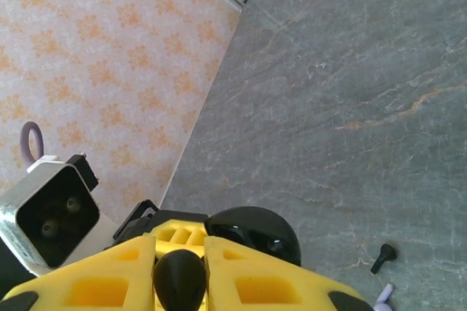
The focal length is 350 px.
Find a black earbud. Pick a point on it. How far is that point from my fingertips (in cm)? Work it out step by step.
Where the fingertips would meet: pixel (183, 252), depth ≈ 9.3 cm
Black earbud: pixel (388, 253), depth ≈ 33.9 cm
Forward = object depth - fingertip depth = 33.9 - 9.3 = 24.6 cm
Right of the fingertips ≈ 20.0 cm
Down from the fingertips ≈ 9.4 cm
Straight-line distance = √(forward² + right² + down²) = √(24.6² + 20.0² + 9.4²) = 33.1 cm
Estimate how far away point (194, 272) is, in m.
0.078
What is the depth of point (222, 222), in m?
0.154
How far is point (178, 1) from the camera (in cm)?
82.5
